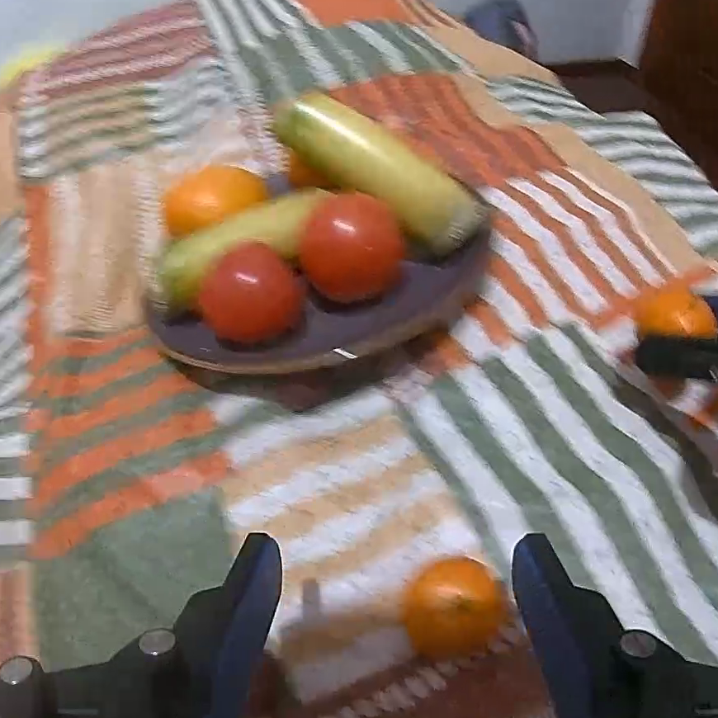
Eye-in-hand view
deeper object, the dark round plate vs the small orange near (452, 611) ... the dark round plate
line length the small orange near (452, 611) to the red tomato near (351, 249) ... 149 mm
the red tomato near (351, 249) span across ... 45 mm
